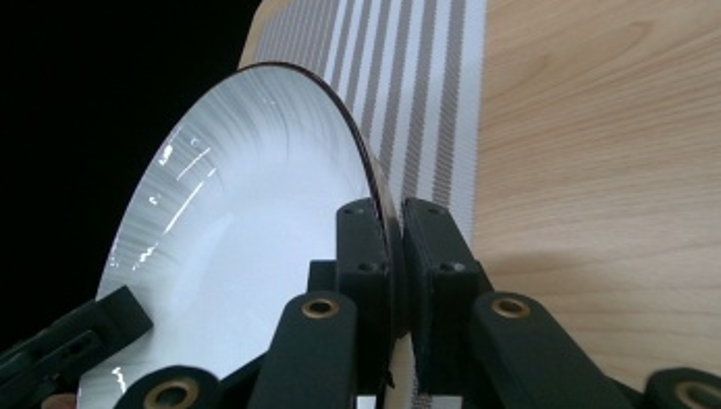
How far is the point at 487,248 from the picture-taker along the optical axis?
20.7 centimetres

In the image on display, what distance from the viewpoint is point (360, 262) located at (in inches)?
3.15

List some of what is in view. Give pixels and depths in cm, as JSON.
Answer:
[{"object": "plate", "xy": [233, 231], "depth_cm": 18.5}]

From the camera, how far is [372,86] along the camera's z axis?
31.6cm

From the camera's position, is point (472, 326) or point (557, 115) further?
point (557, 115)

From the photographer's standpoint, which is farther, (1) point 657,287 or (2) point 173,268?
(2) point 173,268

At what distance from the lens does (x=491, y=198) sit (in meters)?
0.215

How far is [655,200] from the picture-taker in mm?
164

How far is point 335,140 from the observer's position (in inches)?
5.69

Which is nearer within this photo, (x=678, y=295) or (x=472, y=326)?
(x=472, y=326)

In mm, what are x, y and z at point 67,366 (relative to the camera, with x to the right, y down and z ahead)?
(-122, 68, 184)

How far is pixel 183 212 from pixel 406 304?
14.5 cm

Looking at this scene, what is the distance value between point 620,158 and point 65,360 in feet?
0.785

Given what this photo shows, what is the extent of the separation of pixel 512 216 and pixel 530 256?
2.1cm

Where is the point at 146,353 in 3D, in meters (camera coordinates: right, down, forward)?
(-0.096, 0.067, 0.199)

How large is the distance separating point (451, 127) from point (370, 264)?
183 millimetres

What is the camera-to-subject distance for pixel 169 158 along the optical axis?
196 mm

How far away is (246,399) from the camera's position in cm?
6.4
